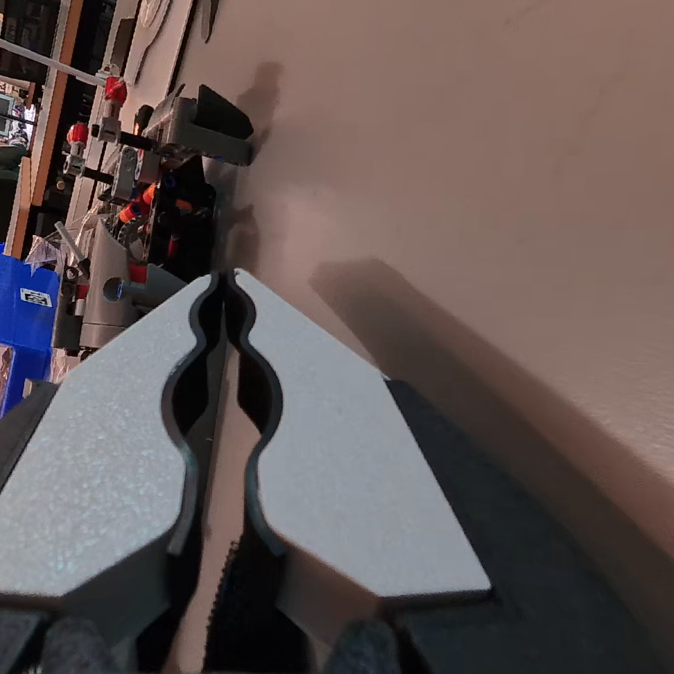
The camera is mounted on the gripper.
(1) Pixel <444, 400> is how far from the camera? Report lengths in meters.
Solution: approximately 0.111m
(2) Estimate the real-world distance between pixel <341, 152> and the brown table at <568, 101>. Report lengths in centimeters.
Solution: approximately 6.6cm
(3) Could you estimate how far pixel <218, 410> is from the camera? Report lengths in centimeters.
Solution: approximately 19.1cm
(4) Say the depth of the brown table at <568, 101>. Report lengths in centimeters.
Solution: approximately 10.1cm
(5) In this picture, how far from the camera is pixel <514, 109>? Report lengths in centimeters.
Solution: approximately 11.0cm
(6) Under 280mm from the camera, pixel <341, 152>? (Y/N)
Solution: Y
